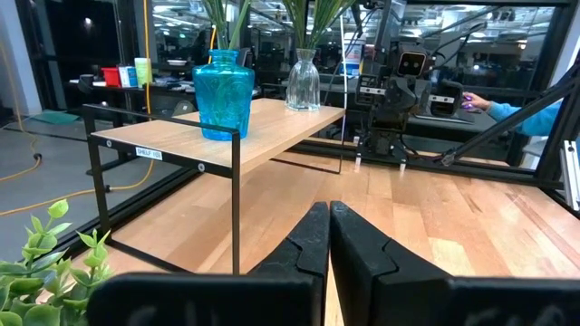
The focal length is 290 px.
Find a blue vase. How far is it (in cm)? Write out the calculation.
Position in the image: (222, 78)
Edge pixels: (195, 88), (251, 96)
Size in pixels = sqrt((251 - 195)^2 + (96 - 88)^2) = 57 px
Real size ≈ 6.2 cm
Distance = focal length * real size / size in pixels = 290 * 6.2 / 57 = 31.5 cm
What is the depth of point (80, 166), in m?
2.90
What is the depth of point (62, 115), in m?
3.98
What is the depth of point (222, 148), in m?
0.32
